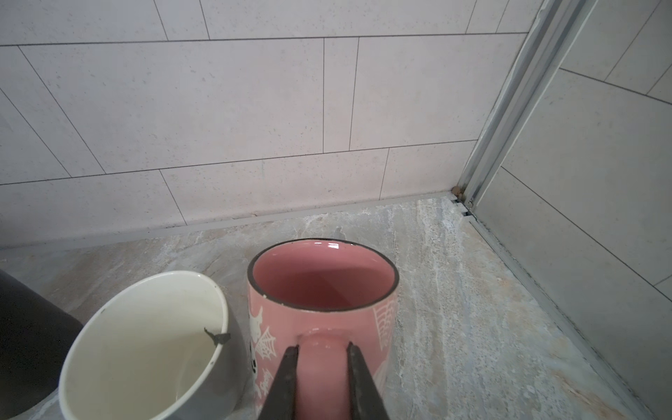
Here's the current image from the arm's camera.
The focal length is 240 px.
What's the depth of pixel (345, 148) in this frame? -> Its depth is about 332 millimeters.
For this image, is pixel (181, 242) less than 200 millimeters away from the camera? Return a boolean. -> false
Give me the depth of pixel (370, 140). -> I'd say 330 millimeters.
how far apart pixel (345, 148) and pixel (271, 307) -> The distance is about 269 millimeters.
